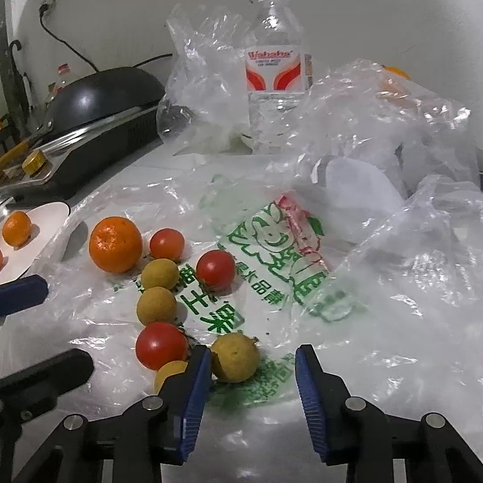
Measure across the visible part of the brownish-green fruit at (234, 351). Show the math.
Actual span ≈ 2.5 cm
Opposite edges: (233, 332), (237, 382)
Apparent span = √((237 − 233)² + (382 − 332)²) = 50 px
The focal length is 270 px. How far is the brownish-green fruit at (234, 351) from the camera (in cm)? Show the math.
Depth = focal length × actual span ÷ apparent span = 270 × 2.5 ÷ 50 = 13.5 cm
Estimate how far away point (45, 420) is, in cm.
11.6
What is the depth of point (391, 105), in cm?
13.4
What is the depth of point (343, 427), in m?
0.069
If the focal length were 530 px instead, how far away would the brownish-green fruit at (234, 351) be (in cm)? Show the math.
Depth = focal length × actual span ÷ apparent span = 530 × 2.5 ÷ 50 = 26.5 cm
